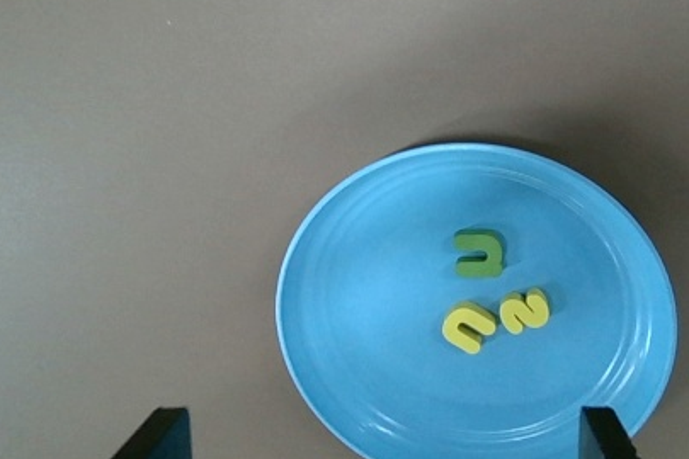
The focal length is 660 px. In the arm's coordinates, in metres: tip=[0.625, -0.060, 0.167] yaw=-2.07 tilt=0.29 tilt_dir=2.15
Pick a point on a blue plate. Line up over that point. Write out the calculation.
Blue plate: at (448, 419)
Spot straight below the gripper: (455, 183)
Offset right in the picture ≈ -0.004 m
Offset up in the picture ≈ -0.137 m
Picture right, in the arm's axes = (cos(yaw), sin(yaw)) = (cos(-2.07), sin(-2.07)) = (-0.479, -0.878)
Picture up, in the arm's axes = (-sin(yaw), cos(yaw)) = (0.878, -0.479)
Move = offset right × picture right + offset up × picture up = -0.004 × (-0.479, -0.878) + (-0.137) × (0.878, -0.479) = (-0.118, 0.069) m
Target = tip + move = (0.625, -0.060) + (-0.118, 0.069) = (0.507, 0.009) m
Distance to move = √((-0.118)² + 0.069²) = 0.137 m
Lined up to begin with (within 0.02 m)? 0.137 ≥ 0.02, so no
